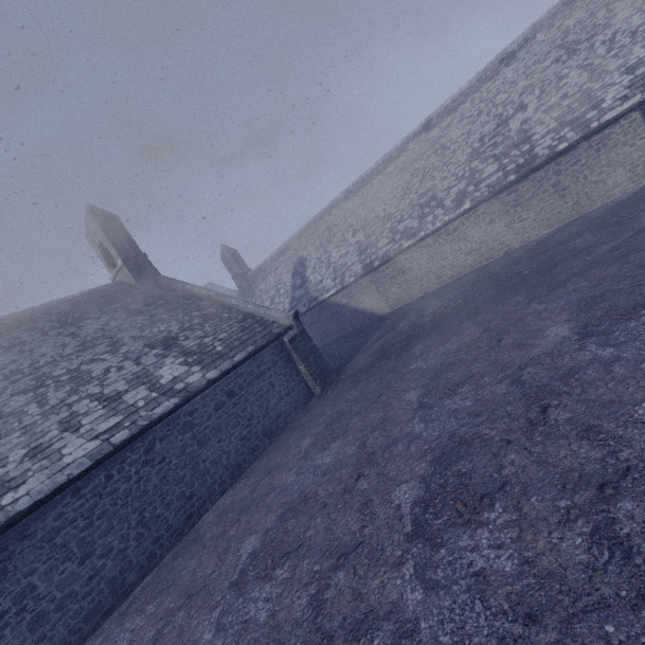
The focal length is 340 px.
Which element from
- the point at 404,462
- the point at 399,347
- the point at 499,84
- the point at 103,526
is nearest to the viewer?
the point at 404,462

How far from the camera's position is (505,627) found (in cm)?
292

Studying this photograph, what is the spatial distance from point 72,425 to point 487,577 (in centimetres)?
953

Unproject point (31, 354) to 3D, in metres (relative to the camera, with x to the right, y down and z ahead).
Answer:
(-9.44, 1.03, 10.92)

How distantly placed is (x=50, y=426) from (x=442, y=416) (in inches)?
370

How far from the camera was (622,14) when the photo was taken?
1423 centimetres

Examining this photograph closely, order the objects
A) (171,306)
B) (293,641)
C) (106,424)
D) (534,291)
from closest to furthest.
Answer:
(293,641) → (106,424) → (534,291) → (171,306)

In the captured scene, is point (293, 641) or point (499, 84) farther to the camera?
point (499, 84)

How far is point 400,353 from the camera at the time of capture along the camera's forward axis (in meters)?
12.0

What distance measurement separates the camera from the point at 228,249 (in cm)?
3522

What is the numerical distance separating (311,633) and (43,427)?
27.1 feet

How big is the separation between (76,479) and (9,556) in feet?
5.03

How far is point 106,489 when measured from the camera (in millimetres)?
7828

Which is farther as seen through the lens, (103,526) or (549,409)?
(103,526)

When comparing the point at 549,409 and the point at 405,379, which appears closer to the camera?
the point at 549,409

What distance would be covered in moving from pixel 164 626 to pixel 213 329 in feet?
29.4

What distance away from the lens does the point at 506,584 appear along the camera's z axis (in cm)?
323

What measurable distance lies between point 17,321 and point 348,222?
19231 millimetres

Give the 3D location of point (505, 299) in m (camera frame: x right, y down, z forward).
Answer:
(5.73, -0.73, 10.64)

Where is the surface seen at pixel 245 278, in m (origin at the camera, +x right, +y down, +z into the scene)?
(-7.99, -4.61, 34.96)

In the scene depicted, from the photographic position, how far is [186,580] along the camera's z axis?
6575 mm

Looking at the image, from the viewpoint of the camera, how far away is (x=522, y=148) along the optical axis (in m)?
15.6

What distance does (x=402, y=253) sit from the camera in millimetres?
19451
